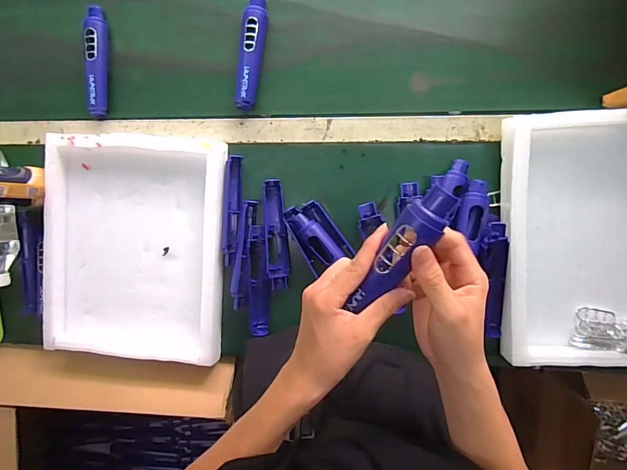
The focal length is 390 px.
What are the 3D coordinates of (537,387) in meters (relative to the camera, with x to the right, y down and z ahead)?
(0.529, 0.363, 0.952)

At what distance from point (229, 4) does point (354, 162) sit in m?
0.318

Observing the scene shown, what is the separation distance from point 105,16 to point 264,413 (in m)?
0.647

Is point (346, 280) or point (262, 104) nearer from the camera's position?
point (346, 280)

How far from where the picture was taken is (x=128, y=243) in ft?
2.050

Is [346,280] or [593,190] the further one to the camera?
[593,190]

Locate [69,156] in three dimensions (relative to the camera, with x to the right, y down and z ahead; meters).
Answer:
(-0.392, -0.127, 0.599)

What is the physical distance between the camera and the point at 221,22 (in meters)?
0.600

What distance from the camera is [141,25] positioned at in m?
0.609

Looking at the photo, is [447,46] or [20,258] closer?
[447,46]

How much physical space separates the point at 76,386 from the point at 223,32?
64.8 centimetres

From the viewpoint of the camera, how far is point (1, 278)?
2.083ft

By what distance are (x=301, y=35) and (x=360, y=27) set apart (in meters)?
0.090

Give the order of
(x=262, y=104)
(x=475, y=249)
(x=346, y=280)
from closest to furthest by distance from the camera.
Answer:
(x=346, y=280) < (x=475, y=249) < (x=262, y=104)

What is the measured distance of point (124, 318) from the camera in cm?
63.9

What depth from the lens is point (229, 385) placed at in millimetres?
636

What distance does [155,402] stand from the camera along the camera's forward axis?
640 mm

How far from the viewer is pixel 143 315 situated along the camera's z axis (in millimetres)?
634

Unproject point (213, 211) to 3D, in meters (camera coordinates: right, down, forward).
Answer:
(-0.156, -0.037, 0.587)

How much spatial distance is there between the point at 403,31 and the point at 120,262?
0.578m

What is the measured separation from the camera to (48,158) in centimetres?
58.9

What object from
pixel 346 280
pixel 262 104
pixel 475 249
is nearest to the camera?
pixel 346 280

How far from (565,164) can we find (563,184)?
0.095ft
